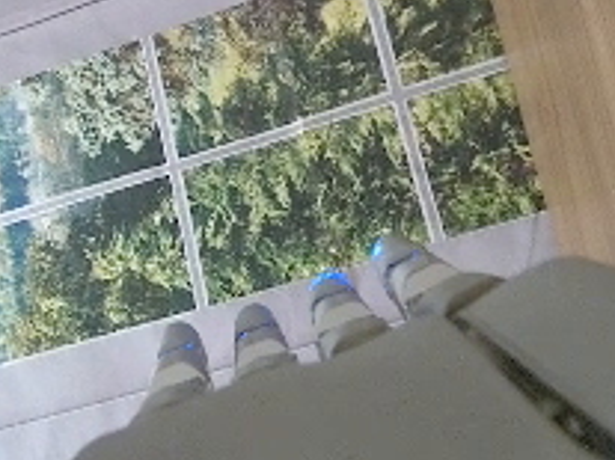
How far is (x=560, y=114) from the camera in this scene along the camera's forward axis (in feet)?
1.510

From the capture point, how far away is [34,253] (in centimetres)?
55.7

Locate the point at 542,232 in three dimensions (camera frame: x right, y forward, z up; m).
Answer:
(0.176, 0.534, -0.001)

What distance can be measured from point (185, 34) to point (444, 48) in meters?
0.220

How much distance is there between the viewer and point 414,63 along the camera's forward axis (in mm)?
556

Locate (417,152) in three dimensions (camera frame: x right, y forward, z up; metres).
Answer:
(0.085, 0.549, 0.058)

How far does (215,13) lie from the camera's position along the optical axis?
573 mm

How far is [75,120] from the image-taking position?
0.571m

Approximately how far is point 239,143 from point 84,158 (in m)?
0.138

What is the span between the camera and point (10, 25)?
1.930 feet

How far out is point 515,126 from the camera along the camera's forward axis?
0.546 meters

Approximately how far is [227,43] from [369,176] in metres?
0.163

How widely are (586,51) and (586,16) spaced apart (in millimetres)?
20

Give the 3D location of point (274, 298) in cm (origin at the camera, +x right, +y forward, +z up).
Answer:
(-2.9, 54.0, -5.0)

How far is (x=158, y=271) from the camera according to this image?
0.548 meters

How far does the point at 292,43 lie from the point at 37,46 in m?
0.235

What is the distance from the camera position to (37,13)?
58.7cm

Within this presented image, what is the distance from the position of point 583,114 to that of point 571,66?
0.028 m
